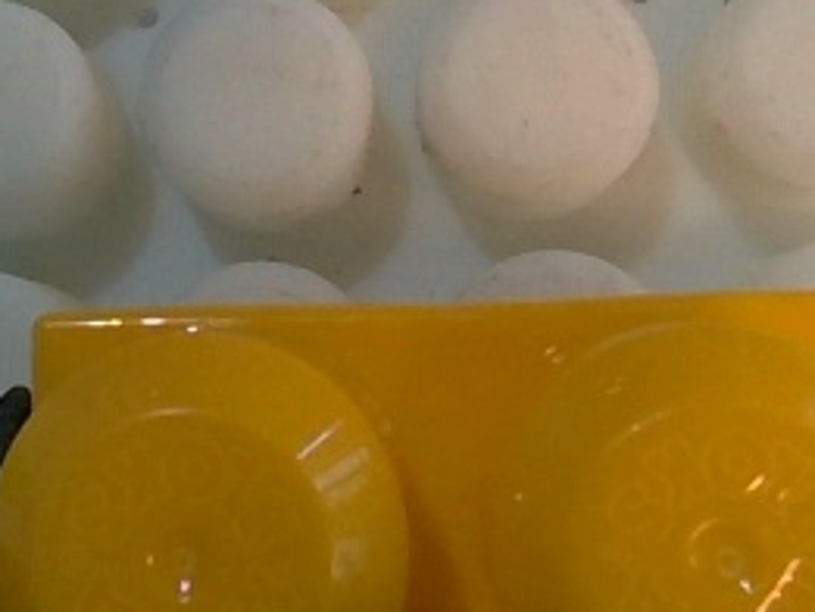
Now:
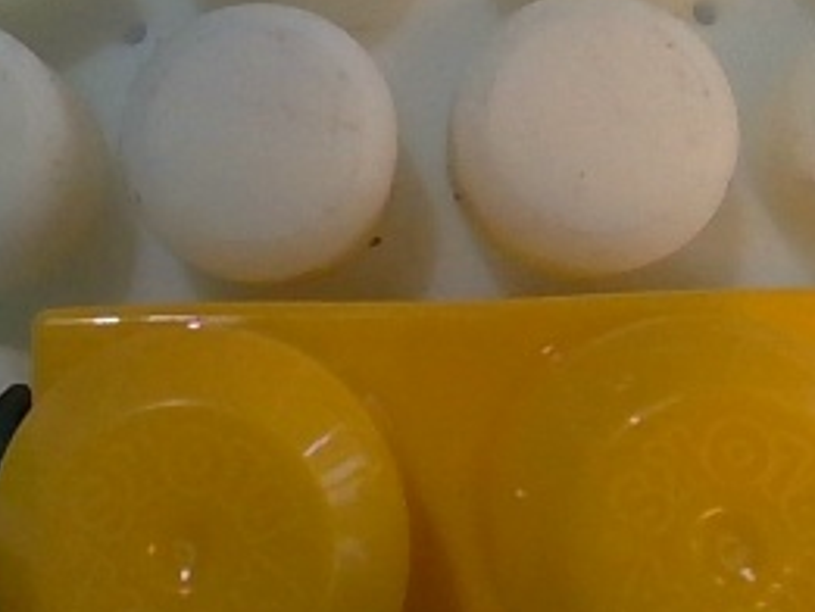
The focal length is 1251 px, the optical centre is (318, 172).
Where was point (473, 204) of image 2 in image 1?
[445, 150]
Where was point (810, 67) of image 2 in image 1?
[723, 21]
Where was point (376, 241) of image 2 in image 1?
[357, 191]
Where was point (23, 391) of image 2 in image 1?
on the gripper
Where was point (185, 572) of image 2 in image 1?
moved
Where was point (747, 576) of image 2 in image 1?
moved
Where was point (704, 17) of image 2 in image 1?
out of view
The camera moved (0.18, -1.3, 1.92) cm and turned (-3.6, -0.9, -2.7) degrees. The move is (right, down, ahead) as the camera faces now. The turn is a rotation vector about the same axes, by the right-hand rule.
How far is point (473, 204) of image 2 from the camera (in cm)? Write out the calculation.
Same point in image 1: (445, 150)
Lens distortion: small
Without the rotation = (445, 150) rotated by (3.6, 0.9, 2.7) degrees = (468, 78)
Disparity in y = 78 - 204 = -126 px
Pixels from centre = 78 - 172 = -94 px
Depth = (focal length × move down - pixels from centre × move ahead) / disparity = (1251 × (-1.3) - (-94) × 1.92) / (-126) = (-1626.3 - (-180.48)) / (-126) = -1445.82 / (-126) = 11.5 cm
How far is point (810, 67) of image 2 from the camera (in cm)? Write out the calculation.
Same point in image 1: (723, 21)
Lens distortion: small
Without the rotation = (723, 21) rotated by (3.6, 0.9, 2.7) degrees = (757, -40)
Disparity in y = -40 - 67 = -107 px
Pixels from centre = -40 - 172 = -212 px
Depth = (focal length × move down - pixels from centre × move ahead) / disparity = (1251 × (-1.3) - (-212) × 1.92) / (-107) = (-1626.3 - (-407.04)) / (-107) = -1219.26 / (-107) = 11.4 cm
